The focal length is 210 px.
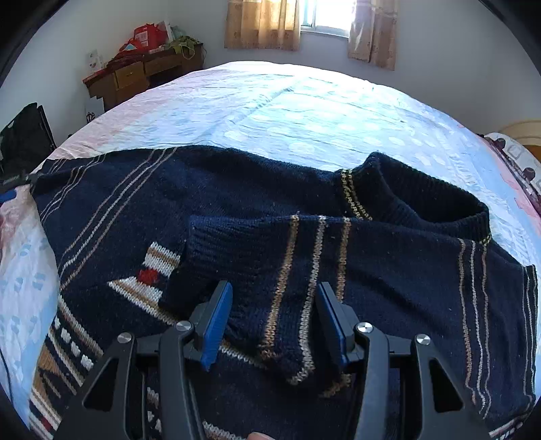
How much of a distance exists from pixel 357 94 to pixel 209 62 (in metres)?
2.044

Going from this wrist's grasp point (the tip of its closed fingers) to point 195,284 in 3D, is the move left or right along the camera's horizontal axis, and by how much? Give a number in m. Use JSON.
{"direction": "left", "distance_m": 0.045}

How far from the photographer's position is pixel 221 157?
188 millimetres

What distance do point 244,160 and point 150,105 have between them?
0.416 meters

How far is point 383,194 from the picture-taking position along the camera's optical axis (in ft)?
0.478

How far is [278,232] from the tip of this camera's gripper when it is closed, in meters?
0.037

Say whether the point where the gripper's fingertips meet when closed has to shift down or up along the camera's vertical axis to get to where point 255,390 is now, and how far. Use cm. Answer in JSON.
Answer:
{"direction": "down", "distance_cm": 4.3}

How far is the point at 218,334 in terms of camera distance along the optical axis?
3.26 inches

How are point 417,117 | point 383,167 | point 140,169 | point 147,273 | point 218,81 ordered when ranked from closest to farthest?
point 147,273
point 383,167
point 140,169
point 417,117
point 218,81

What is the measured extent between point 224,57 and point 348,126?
212.4cm

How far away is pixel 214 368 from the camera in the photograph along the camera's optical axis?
0.293 ft

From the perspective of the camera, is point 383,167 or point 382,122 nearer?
point 383,167

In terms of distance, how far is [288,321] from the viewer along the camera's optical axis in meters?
0.105

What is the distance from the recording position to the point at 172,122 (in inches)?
11.65

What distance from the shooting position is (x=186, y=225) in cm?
14.8

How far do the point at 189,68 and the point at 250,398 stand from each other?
7.888 ft

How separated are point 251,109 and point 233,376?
36.8 cm

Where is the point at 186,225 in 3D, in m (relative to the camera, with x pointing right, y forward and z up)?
(-0.064, 0.147, 0.006)

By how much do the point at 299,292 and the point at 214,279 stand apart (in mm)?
49

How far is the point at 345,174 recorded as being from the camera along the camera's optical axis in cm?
16.4

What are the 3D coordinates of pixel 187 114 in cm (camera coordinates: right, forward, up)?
(-15.6, 31.6, 21.9)

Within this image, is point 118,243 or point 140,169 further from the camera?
point 140,169

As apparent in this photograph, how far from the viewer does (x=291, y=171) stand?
0.176 metres

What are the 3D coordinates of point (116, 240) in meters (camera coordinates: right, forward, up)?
(-0.127, 0.135, -0.006)

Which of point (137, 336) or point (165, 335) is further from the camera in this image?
point (137, 336)

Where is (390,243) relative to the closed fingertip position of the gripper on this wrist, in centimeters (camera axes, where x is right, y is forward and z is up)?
(8.3, 0.2, 3.0)

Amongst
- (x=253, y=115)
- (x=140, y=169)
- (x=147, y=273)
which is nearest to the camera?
(x=147, y=273)
